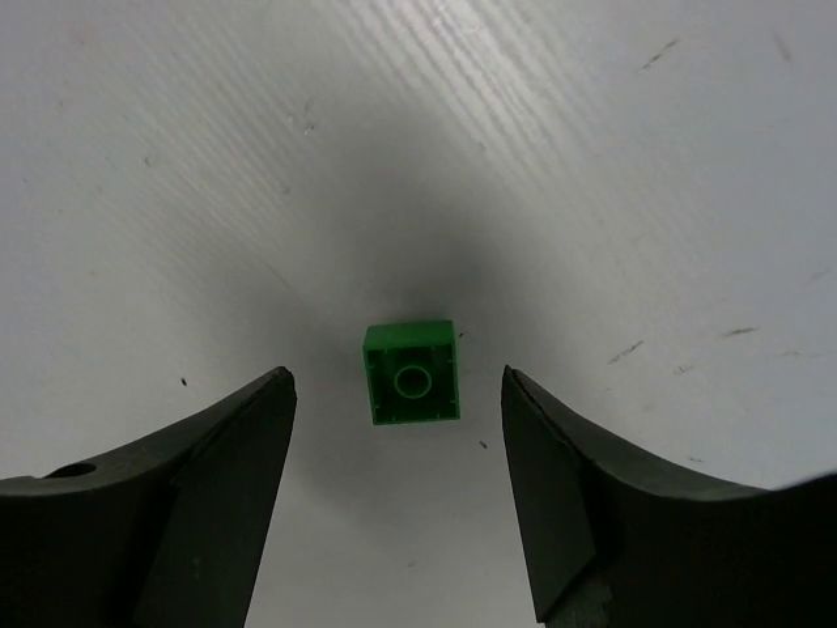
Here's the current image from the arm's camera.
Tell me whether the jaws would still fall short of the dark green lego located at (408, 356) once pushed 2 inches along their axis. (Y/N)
N.
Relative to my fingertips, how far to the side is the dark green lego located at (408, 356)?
Best guess: 0.1 inches right.
